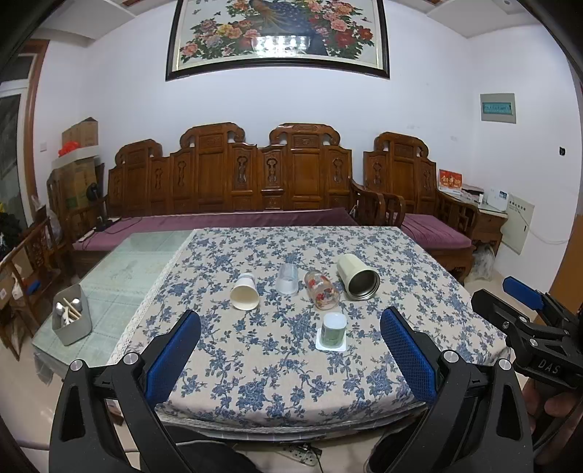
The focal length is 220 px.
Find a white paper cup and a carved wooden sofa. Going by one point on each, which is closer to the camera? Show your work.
White paper cup: at (245, 292), depth ~ 50.8 cm
Carved wooden sofa: at (233, 182), depth ~ 156.8 cm
Depths: 50.8 < 156.8
Closer to the camera: white paper cup
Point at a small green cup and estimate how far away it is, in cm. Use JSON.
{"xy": [333, 329], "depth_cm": 39.5}
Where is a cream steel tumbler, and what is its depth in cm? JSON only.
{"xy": [358, 277], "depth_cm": 57.2}
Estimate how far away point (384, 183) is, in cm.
161.0
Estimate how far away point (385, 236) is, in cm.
93.9
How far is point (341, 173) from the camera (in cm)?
158.7
